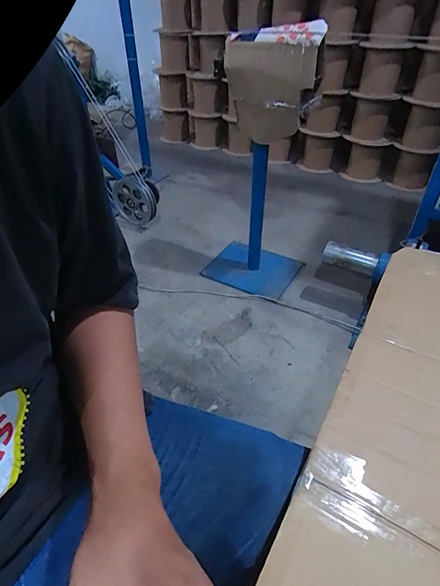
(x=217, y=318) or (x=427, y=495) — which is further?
(x=217, y=318)

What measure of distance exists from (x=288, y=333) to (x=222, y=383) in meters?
0.402

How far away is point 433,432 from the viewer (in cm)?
48.5

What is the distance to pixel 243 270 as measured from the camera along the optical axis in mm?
1982

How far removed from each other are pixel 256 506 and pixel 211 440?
0.293 feet

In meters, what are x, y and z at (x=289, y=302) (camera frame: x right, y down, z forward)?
(0.347, 0.047, 1.800)

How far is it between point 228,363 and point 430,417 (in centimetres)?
102.8

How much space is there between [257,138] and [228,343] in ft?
2.944

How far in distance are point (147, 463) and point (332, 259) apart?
1.525 m

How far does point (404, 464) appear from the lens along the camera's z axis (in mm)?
450

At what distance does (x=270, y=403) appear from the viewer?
52.77 inches

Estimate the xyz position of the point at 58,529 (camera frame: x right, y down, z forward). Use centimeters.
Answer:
(-14.7, 21.6, 32.9)

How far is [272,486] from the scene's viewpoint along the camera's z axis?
0.437m

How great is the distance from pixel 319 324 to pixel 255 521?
135.1 centimetres

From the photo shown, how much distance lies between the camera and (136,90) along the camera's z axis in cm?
235.0

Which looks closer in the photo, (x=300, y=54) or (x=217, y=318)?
(x=300, y=54)

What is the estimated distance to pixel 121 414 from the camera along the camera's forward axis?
0.308 m

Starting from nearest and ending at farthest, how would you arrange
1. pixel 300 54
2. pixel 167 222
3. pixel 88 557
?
pixel 88 557 < pixel 300 54 < pixel 167 222

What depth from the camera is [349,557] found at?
0.373m

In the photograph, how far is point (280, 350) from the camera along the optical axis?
5.101ft

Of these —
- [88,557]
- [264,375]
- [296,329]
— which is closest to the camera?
[88,557]

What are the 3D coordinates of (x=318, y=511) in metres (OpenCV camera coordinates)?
(0.110, 0.246, 0.405)

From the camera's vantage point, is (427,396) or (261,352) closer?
(427,396)
